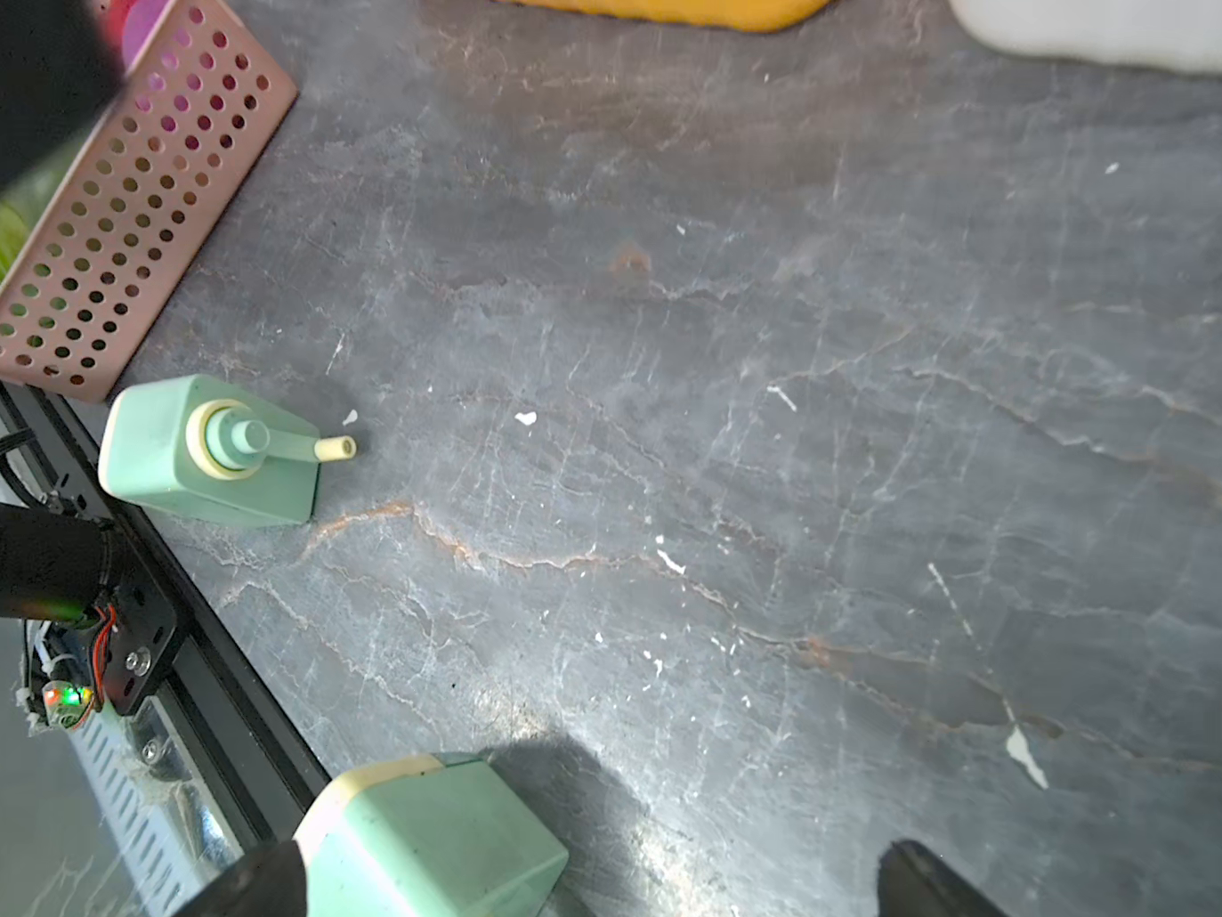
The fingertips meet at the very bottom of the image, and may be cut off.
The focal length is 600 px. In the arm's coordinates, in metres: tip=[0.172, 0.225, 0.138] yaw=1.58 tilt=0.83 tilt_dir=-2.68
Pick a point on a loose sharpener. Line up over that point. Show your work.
Loose sharpener: pixel (424, 898)
Spot straight below the gripper: (753, 781)
Gap right in the image ≈ -0.078 m
Gap up in the image ≈ -0.025 m
Image right, in the arm's axes = (cos(yaw), sin(yaw)) = (cos(1.58), sin(1.58)) = (-0.009, 1.000)
Image up, in the arm's axes = (-sin(yaw), cos(yaw)) = (-1.000, -0.009)
Move = gap right × image right + gap up × image up = -0.078 × (-0.009, 1.000) + (-0.025) × (-1.000, -0.009) = (0.026, -0.078) m
Goal = tip + move = (0.172, 0.225) + (0.026, -0.078) = (0.198, 0.147) m
Length of the move = √(0.026² + (-0.078)²) = 0.082 m
Already lined up (within 0.02 m)? 0.082 ≥ 0.02, so no
